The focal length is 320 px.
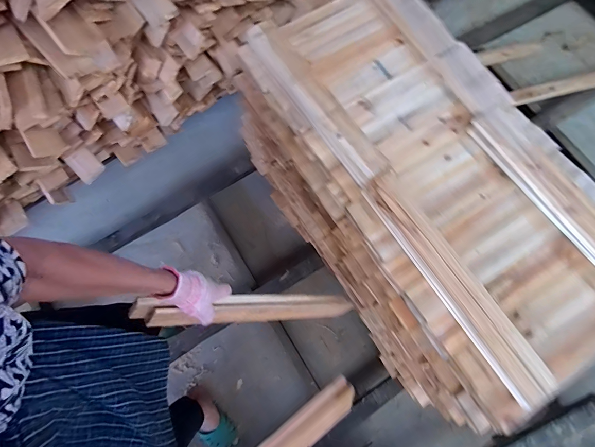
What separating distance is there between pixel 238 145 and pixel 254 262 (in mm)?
480

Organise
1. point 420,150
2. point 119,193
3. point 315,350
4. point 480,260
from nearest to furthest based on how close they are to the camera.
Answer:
point 480,260, point 420,150, point 315,350, point 119,193

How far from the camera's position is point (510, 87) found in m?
1.317

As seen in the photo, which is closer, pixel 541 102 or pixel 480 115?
pixel 480 115

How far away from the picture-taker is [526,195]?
0.708 m

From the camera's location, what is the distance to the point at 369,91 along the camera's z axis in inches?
31.13

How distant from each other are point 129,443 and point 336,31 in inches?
39.86

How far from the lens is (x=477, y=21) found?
149.1 cm

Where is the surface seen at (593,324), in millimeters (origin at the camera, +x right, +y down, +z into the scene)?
(566, 192, 619)

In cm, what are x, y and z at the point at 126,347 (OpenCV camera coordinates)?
(-34.3, 24.9, 65.0)

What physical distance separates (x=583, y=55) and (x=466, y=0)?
559 mm

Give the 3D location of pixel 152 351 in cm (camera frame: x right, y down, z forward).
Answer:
(-31.3, 27.6, 70.0)

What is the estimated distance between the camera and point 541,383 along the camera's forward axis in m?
0.563

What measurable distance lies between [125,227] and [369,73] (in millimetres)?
960

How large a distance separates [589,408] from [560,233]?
631mm

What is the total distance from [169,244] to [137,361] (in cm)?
63.0

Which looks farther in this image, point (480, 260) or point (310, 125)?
point (310, 125)

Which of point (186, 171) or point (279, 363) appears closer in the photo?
point (279, 363)

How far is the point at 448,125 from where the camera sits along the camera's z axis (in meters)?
0.767

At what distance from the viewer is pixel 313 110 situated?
74.8 centimetres

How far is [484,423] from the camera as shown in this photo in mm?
614

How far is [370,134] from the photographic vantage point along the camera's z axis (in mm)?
757

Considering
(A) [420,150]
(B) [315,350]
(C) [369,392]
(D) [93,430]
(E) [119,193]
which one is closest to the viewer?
(D) [93,430]
